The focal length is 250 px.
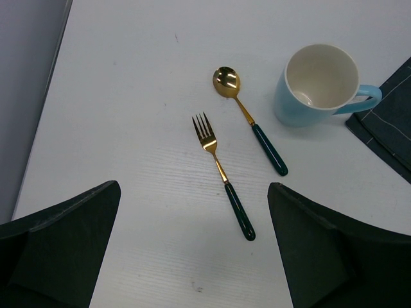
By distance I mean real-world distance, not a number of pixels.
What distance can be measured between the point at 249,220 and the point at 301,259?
0.25 metres

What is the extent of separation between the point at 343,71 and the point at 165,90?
244 mm

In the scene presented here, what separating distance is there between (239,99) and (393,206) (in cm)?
26.2

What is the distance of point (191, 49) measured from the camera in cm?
40.2

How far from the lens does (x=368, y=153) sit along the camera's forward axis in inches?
14.01

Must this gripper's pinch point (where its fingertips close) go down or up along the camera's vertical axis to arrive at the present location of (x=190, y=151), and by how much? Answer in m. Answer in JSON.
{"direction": "up", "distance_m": 0.026}

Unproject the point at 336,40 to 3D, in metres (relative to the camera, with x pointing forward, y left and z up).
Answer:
(0.391, -0.211, 0.185)

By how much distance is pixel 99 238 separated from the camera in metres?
0.12

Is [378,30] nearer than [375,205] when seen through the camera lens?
No

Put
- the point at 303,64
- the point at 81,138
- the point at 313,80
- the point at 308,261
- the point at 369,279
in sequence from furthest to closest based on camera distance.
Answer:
the point at 81,138, the point at 313,80, the point at 303,64, the point at 308,261, the point at 369,279

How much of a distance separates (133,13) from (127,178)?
0.916ft

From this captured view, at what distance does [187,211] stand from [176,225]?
2.5cm

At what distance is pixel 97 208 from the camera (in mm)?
119

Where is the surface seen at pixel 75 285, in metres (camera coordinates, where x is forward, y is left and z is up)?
(0.099, 0.051, -0.051)

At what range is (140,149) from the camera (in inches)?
14.80

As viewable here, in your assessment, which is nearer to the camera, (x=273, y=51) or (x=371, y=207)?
(x=371, y=207)

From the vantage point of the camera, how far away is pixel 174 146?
0.37 m

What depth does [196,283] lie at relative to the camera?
33.7 cm

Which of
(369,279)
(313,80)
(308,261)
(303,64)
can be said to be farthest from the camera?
(313,80)

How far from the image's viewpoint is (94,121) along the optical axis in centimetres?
38.9

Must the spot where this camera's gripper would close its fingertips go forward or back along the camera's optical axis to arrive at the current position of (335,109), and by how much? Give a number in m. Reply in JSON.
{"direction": "forward", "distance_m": 0.118}

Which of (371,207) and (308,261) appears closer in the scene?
(308,261)

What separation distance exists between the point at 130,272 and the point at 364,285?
0.34 meters

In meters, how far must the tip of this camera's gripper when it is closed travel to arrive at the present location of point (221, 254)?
0.23

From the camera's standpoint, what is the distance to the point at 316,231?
0.287ft

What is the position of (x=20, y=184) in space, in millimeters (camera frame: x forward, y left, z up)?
(392, 289, -42)

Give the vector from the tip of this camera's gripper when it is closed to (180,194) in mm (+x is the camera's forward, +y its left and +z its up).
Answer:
(211, 26, -36)
